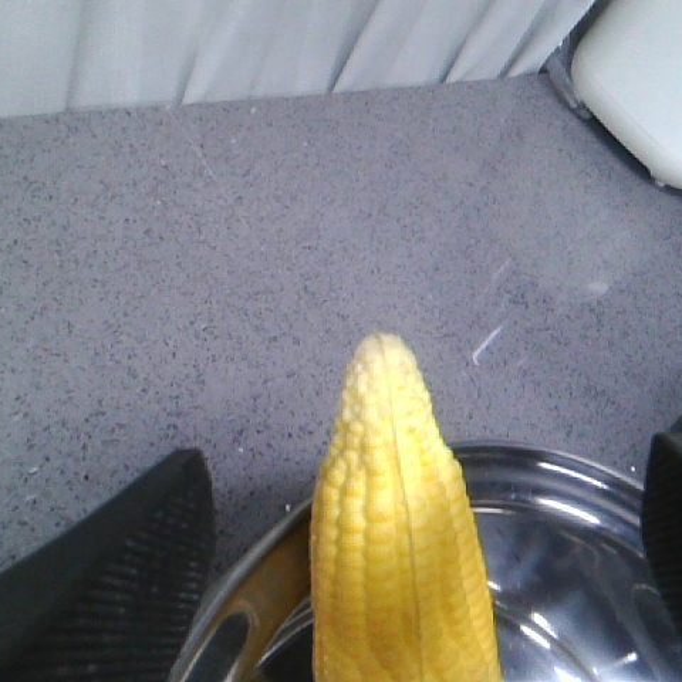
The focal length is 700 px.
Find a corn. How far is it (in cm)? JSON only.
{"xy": [401, 597], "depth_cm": 15.8}
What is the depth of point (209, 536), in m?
0.113
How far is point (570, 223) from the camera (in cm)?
58.2
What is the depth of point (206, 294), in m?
0.375
